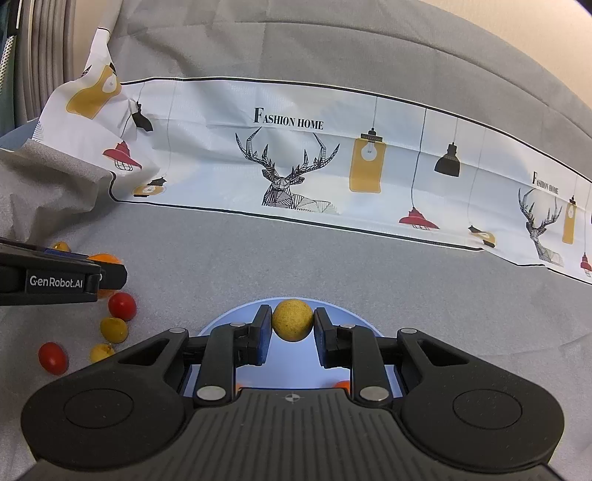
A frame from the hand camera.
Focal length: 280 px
**Question:** Is a pale blue round plate visible?
**Answer:** Yes.

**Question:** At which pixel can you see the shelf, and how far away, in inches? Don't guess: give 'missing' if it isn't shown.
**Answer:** missing

